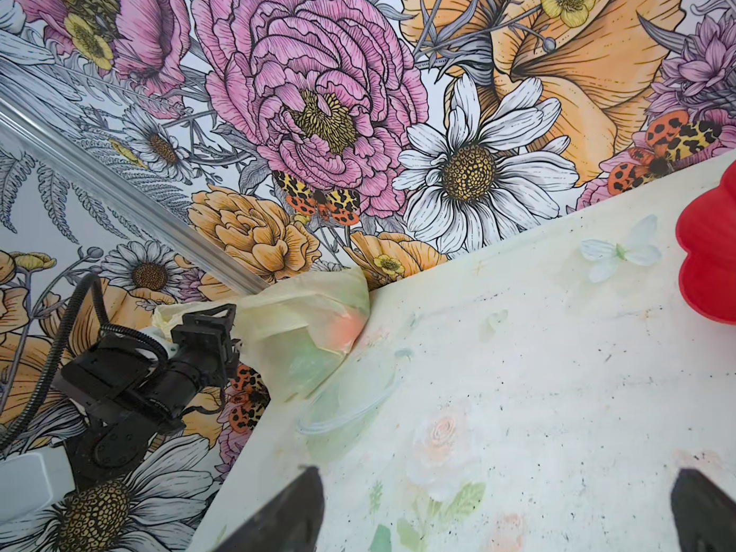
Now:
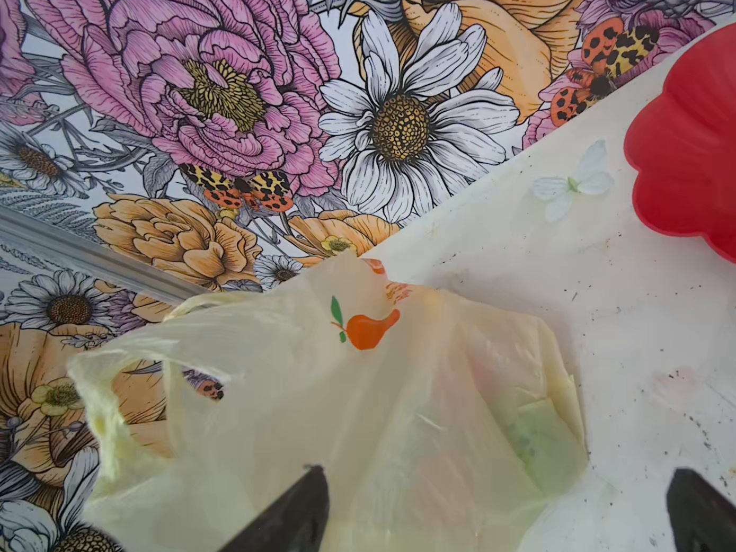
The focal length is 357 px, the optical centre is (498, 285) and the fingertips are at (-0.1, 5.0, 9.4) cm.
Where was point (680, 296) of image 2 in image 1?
[714, 380]
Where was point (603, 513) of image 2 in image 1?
out of view
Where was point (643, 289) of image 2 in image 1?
[678, 365]
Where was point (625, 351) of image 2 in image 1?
[652, 422]
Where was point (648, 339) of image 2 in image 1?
[677, 416]
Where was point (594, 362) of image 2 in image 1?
[619, 426]
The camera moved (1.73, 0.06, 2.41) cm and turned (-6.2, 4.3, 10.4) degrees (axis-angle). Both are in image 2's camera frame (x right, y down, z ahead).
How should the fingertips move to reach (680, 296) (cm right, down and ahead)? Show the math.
Same point in image 1: (714, 380)
Lens distortion: small
With the camera's turn undone = (714, 380) rotated by (6.2, -4.3, -10.4) degrees = (685, 301)
Disparity in x = 685 - 680 = 5 px, too small to triangulate
Estimated depth ≈ 30.1 cm
Right of the camera = (x - centre x) × depth / focal length = (680 - 498) × 30.1 / 357 = 15.3 cm
Down from the camera = (y - centre y) × depth / focal length = (296 - 285) × 30.1 / 357 = 0.9 cm
Offset = (right, down, depth) - fingertips = (15.3, 0.9, 30.1) - (-0.1, 5.0, 9.4) = (15.4, -4.1, 20.7) cm
Is that point where the fingertips would close? no
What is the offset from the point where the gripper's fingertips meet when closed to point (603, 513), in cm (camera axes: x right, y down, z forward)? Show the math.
Same point in image 1: out of view, so can't triangulate
Estimated depth ≈ 26.8 cm
Right of the camera ≈ 7.9 cm
Down from the camera ≈ 16.0 cm
Offset = (right, down, depth) - fingertips = (7.9, 16.0, 26.8) - (-0.1, 5.0, 9.4) = (8.0, 11.0, 17.4) cm
Is that point where the fingertips would close? no
